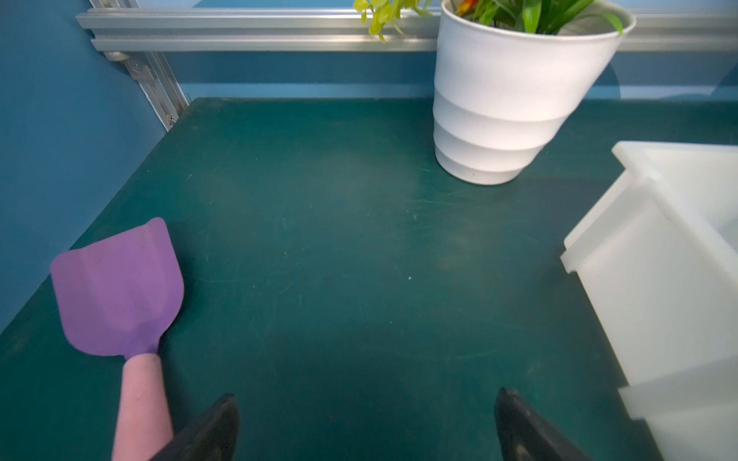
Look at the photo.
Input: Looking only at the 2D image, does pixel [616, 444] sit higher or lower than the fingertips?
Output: Lower.
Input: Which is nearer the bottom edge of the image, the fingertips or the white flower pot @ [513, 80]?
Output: The fingertips.
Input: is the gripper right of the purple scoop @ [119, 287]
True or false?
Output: True.
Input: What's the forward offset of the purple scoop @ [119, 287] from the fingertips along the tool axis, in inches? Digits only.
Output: 3.5
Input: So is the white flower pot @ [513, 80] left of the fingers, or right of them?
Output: right
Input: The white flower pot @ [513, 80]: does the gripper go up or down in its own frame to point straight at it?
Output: up
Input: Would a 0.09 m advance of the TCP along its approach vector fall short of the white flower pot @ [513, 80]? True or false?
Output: True.
